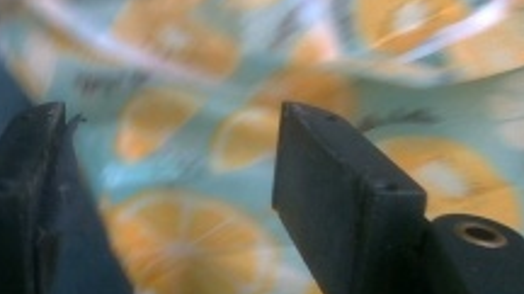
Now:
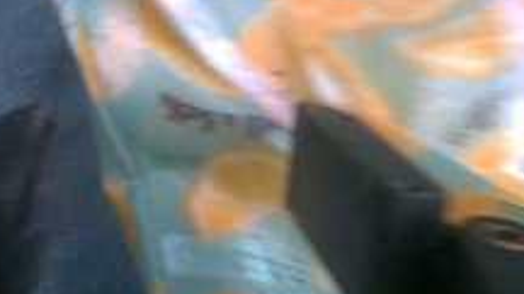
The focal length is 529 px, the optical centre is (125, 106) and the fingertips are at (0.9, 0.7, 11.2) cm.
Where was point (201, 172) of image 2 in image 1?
[119, 122]
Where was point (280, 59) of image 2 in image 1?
[144, 30]
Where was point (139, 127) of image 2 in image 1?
[72, 106]
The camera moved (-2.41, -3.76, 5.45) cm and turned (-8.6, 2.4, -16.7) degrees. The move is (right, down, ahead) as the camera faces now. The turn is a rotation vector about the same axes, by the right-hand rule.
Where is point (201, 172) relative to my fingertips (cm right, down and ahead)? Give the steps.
Same point in image 1: (119, 122)
Lens distortion: small
Without the rotation = (119, 122) rotated by (8.6, -2.4, 16.7) degrees = (104, 38)
Parallax in y = 38 - 172 = -134 px
Pixels from centre = 38 - 106 = -68 px
Depth = (focal length · move down - pixels from centre · move ahead) / parallax = (529 · (-3.76) - (-68) · 5.45) / (-134) = (-1989.04 - (-370.6)) / (-134) = -1618.44 / (-134) = 12.1 cm
Right of the camera = (x - centre x) · depth / focal length = (201 - 125) · 12.1 / 529 = 1.7 cm
Down from the camera = (y - centre y) · depth / focal length = (172 - 106) · 12.1 / 529 = 1.5 cm
Offset = (right, down, depth) - fingertips = (1.7, 1.5, 12.1) - (0.9, 0.7, 11.2) = (0.8, 0.8, 0.9) cm
Would the fingertips close on that exact spot? maybe
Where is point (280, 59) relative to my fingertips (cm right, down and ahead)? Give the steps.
Same point in image 1: (144, 30)
Lens distortion: small
Without the rotation = (144, 30) rotated by (8.6, -2.4, 16.7) degrees = (156, -46)
Parallax in x = 156 - 280 = -124 px
Pixels from centre = 156 - 125 = 31 px
Depth = (focal length · move right - pixels from centre · move ahead) / parallax = (529 · (-2.41) - 31 · 5.45) / (-124) = (-1274.89 - 168.95) / (-124) = -1443.84 / (-124) = 11.6 cm
Right of the camera = (x - centre x) · depth / focal length = (280 - 125) · 11.6 / 529 = 3.4 cm
Down from the camera = (y - centre y) · depth / focal length = (59 - 106) · 11.6 / 529 = -1.0 cm
Offset = (right, down, depth) - fingertips = (3.4, -1.0, 11.6) - (0.9, 0.7, 11.2) = (2.5, -1.7, 0.4) cm
Would the fingertips close on that exact spot? maybe
